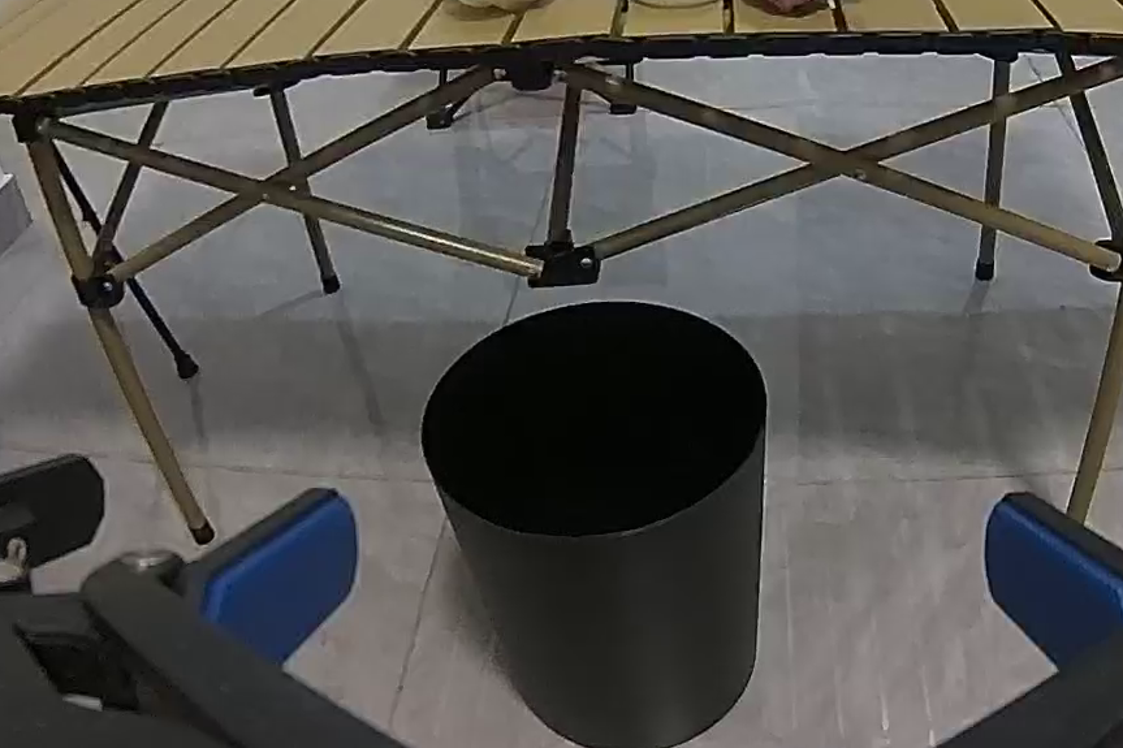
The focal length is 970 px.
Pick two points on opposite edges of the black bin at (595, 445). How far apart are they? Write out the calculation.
True span ≈ 19.2 cm
Opposite edges: (449, 519), (760, 532)
Span in pixels = √((760 − 449)² + (532 − 519)²) = 311 px
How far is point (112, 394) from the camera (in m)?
1.06
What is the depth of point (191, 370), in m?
1.08
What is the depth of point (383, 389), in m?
1.05
